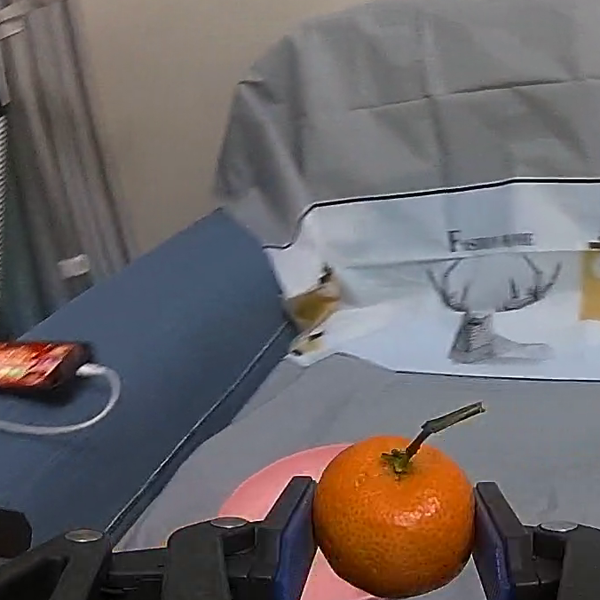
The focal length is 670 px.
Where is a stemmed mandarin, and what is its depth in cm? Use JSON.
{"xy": [394, 516], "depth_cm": 12.0}
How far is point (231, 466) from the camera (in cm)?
61.5
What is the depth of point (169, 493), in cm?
57.0
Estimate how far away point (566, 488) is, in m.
0.55
